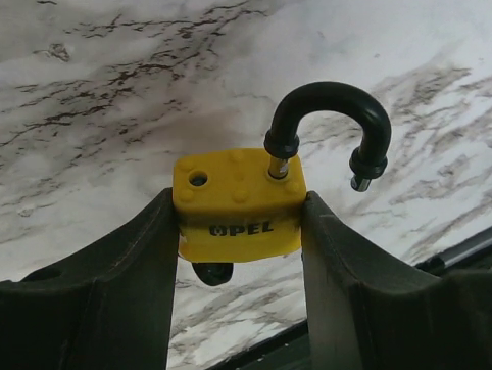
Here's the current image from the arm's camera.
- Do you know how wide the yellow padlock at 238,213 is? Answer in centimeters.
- ~4.1 cm
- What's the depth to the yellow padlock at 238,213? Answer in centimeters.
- ~12.7 cm
